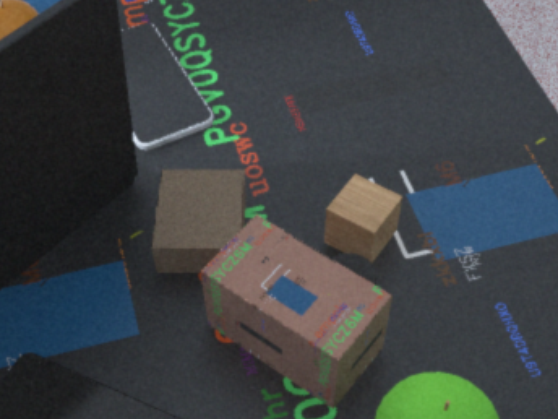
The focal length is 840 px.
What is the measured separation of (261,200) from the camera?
723mm

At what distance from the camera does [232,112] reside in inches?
31.06

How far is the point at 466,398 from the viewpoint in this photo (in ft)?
1.724

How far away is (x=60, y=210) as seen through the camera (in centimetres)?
66.7

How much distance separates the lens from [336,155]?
0.755 meters

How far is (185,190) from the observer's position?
0.684 metres

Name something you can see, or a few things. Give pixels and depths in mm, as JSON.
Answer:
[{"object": "box", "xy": [296, 309], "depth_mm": 567}, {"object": "cube", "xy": [362, 218], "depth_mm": 655}]

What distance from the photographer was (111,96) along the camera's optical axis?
2.080 ft

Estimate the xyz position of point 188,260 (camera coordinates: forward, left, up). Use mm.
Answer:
(662, 71, -40)

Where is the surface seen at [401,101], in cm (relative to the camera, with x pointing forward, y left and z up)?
(79.5, -11.2, 9.8)

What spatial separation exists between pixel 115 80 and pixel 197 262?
0.496ft

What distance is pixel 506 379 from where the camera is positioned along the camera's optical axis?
61.5cm
